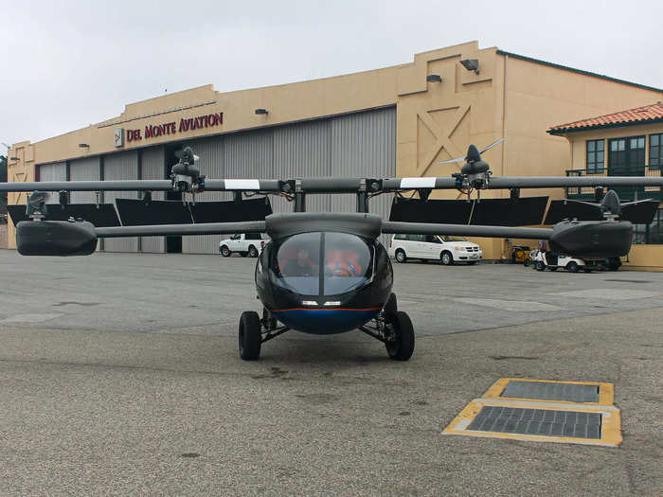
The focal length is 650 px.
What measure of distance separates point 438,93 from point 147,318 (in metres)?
26.4

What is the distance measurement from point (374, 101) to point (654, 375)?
107ft

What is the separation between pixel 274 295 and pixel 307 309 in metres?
0.62

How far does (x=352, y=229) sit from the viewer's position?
8.88 meters

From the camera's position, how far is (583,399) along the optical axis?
7125 millimetres

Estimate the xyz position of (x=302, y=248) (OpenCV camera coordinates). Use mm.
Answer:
(-378, 0, 8484)

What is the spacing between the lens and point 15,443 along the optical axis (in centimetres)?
555

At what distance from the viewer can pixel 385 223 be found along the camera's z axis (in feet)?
33.3

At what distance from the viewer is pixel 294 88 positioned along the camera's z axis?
141 ft

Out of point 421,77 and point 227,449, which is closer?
point 227,449

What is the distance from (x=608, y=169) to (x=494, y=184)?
26400mm

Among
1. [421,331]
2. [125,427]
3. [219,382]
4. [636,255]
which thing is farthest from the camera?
[636,255]

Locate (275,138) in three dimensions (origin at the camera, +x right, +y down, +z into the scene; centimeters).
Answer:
(-394, -769, 4534)

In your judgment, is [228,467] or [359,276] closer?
[228,467]

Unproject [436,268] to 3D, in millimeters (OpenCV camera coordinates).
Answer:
(5060, 962, 31328)

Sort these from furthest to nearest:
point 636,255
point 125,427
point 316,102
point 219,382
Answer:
point 316,102 → point 636,255 → point 219,382 → point 125,427

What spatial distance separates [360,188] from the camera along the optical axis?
10.8 m

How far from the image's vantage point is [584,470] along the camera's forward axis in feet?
16.0

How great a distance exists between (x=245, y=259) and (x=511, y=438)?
3555 centimetres

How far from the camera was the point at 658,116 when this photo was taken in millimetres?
32094

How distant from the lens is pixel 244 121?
46.3 m

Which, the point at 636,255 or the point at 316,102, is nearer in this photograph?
the point at 636,255

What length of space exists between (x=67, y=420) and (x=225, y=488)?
2.48 m
